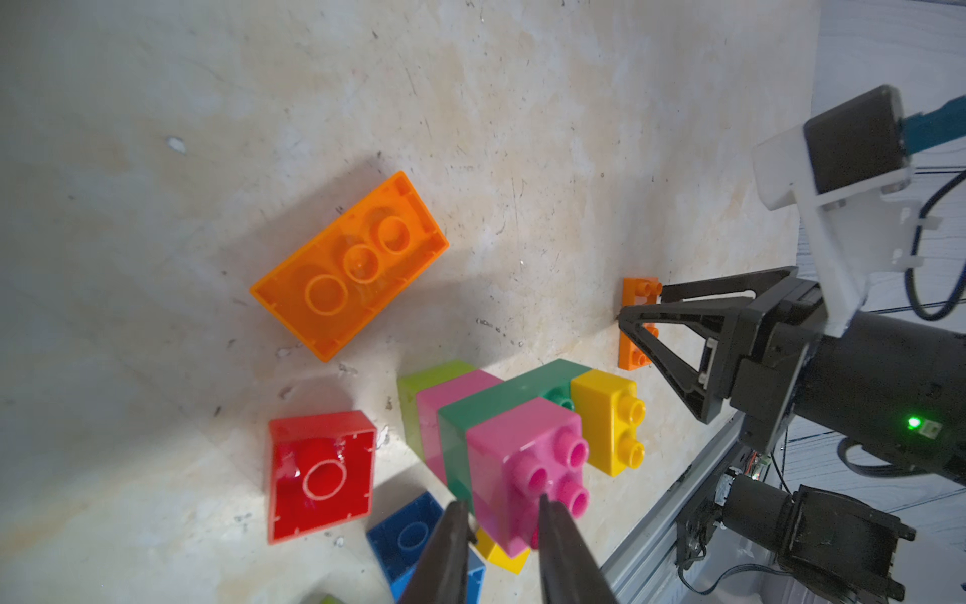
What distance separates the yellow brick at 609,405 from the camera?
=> That's 11.6 cm.
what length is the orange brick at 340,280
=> About 6.1 cm, I think.
